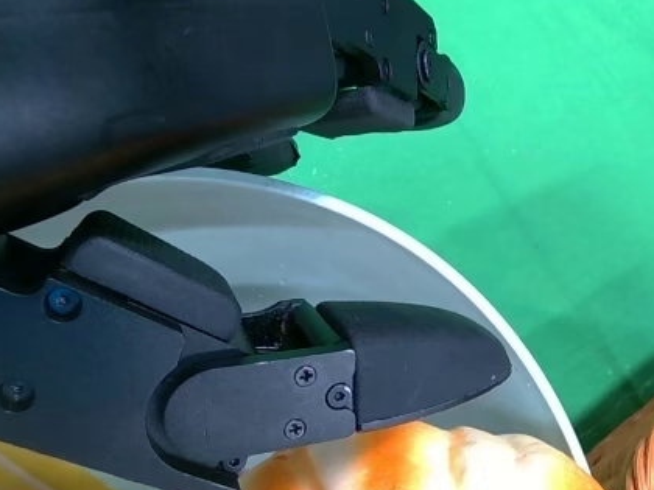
is the point at (59,35) closer than 3cm to the camera
no
The point at (59,35) to the point at (164,28), how far?
The distance is about 1.4cm.
what depth is the point at (631,285) at
Approximately 32.0cm.
Find the distance between the point at (366,66) and the camera.
The depth is 13.2cm.
Checking: how far is the point at (220,53) from the point at (631,285)?
That's roughly 29.7cm.
Depth estimate for the point at (220,53), please.
I'd estimate 8.7cm.
